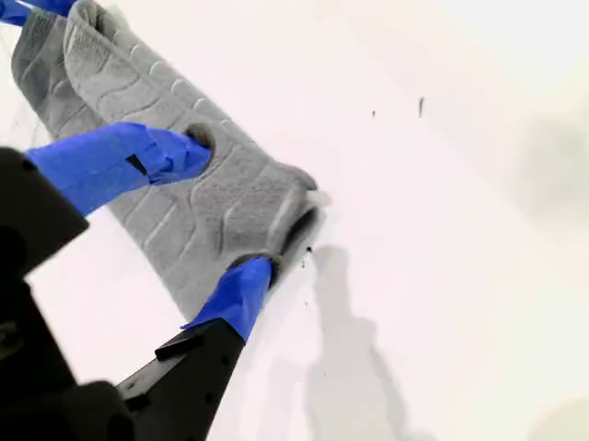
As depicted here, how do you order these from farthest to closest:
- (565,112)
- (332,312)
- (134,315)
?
(134,315) → (332,312) → (565,112)

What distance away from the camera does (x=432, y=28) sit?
0.189m

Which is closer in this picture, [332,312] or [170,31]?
[332,312]

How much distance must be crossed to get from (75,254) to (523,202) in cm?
30.9

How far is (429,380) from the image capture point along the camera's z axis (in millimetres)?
179

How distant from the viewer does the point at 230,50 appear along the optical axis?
0.262m

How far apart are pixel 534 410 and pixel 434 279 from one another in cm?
6.0

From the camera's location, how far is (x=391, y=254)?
19.2cm

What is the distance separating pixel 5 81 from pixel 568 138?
47.7 cm

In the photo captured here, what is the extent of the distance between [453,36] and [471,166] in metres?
0.059

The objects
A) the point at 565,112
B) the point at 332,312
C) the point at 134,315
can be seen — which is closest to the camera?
the point at 565,112

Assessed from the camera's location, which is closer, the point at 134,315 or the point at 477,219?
the point at 477,219

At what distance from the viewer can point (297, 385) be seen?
0.212m

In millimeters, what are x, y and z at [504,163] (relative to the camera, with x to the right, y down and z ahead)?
(83, -23, 168)

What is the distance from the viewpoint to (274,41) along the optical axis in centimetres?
24.3

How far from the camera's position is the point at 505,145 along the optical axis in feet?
0.552

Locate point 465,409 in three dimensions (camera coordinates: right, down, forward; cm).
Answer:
(6.9, 7.8, 17.1)

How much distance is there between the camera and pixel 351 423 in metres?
0.195

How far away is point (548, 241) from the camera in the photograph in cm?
15.9

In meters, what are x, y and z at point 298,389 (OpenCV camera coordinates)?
(0.000, 0.086, 0.211)

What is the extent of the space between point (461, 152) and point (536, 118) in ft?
0.097

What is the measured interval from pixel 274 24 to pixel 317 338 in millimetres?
179
